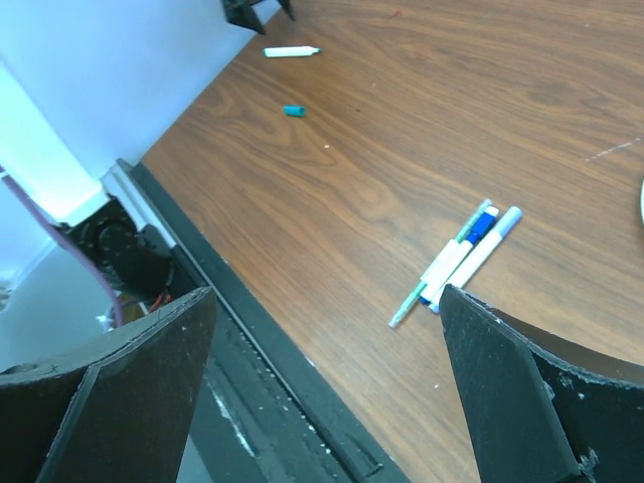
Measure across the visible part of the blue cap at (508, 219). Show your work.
Real size: about 3.0 cm
Edges: (498, 232), (519, 208)
Apparent size = sqrt((519 - 498)^2 + (232 - 208)^2) = 32 px
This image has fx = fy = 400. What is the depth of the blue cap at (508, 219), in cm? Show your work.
Depth = focal length * real size / apparent size = 400 * 3.0 / 32 = 37.5 cm
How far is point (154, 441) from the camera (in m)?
0.099
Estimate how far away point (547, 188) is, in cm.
36.5
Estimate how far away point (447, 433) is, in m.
0.321
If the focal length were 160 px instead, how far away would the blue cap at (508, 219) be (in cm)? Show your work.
Depth = focal length * real size / apparent size = 160 * 3.0 / 32 = 15.0 cm
